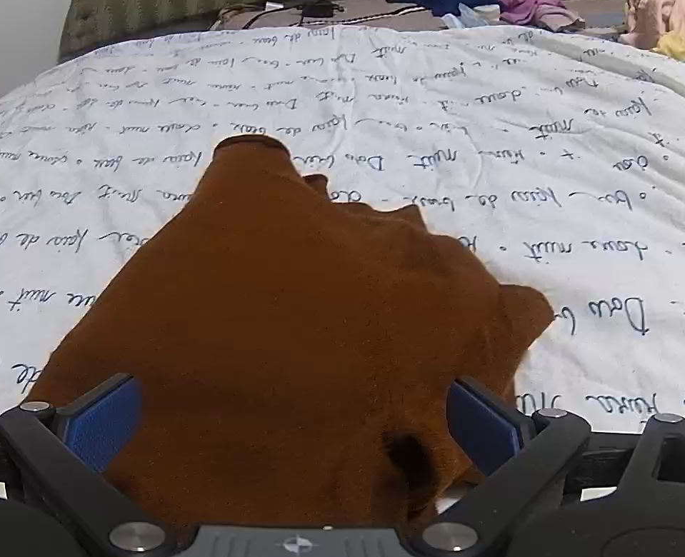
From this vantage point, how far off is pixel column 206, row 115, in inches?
20.6 in
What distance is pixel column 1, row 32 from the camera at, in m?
0.966 m
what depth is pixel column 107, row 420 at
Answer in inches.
4.2 in
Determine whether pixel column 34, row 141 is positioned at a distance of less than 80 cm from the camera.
yes
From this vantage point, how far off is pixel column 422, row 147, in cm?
44.0 cm
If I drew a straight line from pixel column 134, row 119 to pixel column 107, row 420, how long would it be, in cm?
50.4 cm
